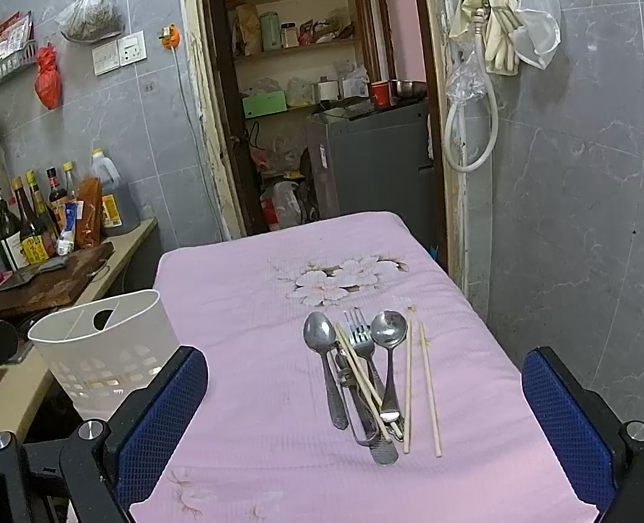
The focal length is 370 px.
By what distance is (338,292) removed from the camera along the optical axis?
54.5 cm

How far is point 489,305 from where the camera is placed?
132.2 centimetres

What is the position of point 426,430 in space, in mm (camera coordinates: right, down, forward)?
(90, 153, 303)

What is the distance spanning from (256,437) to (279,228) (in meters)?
1.720

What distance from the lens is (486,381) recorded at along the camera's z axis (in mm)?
333

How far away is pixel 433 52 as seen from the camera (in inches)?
38.59

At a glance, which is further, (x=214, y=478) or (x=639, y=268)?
(x=639, y=268)

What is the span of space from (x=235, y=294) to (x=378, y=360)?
0.913ft

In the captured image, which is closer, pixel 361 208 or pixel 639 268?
pixel 639 268

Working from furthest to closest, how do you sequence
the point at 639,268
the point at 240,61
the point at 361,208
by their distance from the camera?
the point at 240,61 > the point at 361,208 > the point at 639,268

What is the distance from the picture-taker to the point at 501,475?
236 millimetres

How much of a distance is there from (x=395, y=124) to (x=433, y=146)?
267mm

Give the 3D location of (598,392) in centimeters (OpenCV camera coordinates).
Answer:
(68.3, 34.5, 71.1)

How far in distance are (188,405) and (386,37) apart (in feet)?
7.160

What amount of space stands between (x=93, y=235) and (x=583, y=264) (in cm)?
126.5

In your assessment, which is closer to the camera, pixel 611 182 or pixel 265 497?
pixel 265 497

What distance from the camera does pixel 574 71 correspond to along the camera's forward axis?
0.585 meters

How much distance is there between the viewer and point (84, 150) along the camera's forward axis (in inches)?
36.35

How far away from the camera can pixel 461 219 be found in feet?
3.842

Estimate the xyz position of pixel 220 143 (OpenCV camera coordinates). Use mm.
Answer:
(-298, -335, 1010)

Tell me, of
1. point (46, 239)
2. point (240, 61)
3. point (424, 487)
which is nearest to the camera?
point (424, 487)

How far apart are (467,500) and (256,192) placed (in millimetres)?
1795

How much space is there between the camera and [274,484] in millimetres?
264
